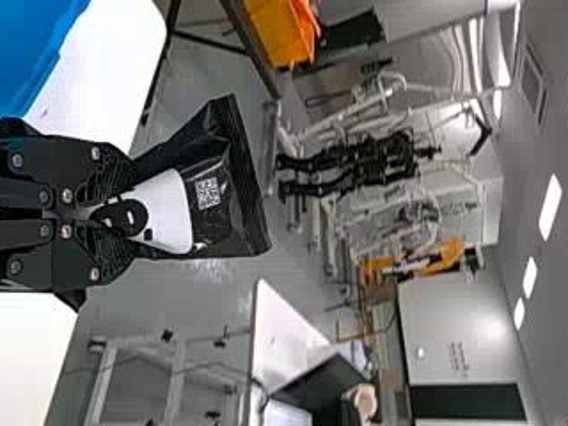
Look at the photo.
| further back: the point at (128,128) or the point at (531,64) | point at (531,64) |
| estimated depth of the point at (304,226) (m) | 3.95 |
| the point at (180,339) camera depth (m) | 1.23 |
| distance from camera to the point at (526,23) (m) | 4.47 |
